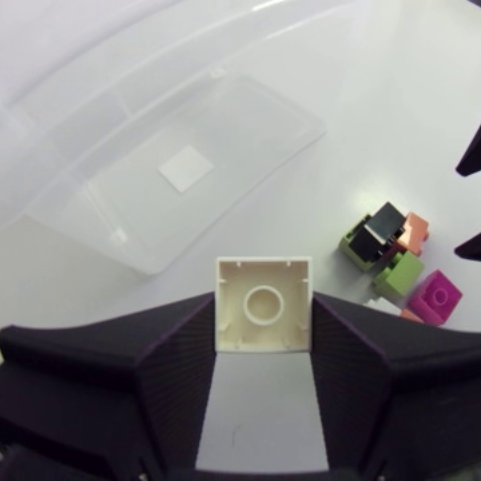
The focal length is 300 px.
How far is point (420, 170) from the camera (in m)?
0.275
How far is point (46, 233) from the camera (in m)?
0.252
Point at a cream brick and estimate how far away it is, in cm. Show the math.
Position in the image: (262, 301)
Opposite edges: (263, 258), (263, 352)
Size in the image = 352 − 258 = 94 px
True size ≈ 3.2 cm
Distance from the camera = focal length × true size / size in the image = 300 × 3.2 / 94 = 10.2 cm
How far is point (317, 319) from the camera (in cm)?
8.9
